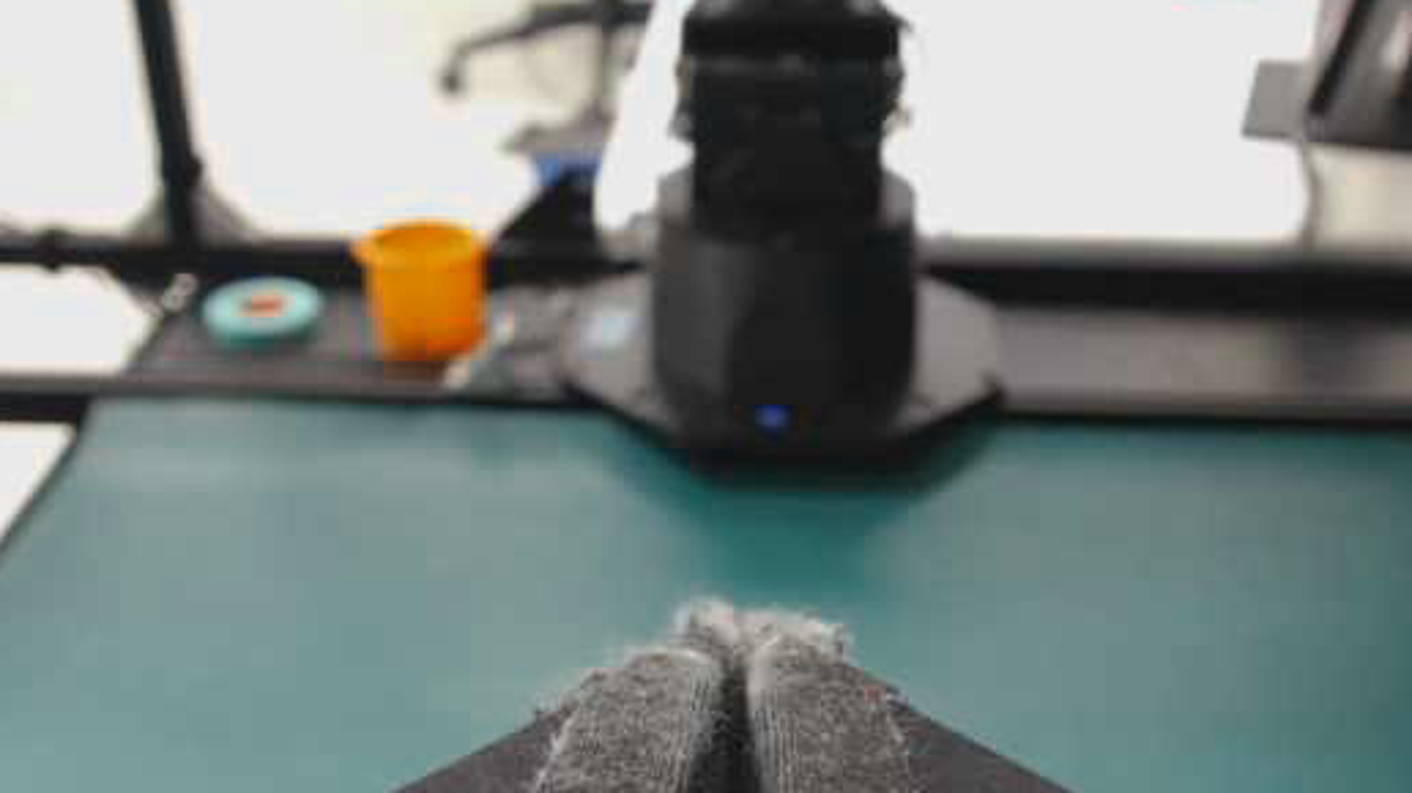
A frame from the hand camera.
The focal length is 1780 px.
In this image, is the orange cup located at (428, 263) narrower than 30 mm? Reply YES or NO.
NO.
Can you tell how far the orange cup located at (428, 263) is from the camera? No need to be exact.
85 cm.
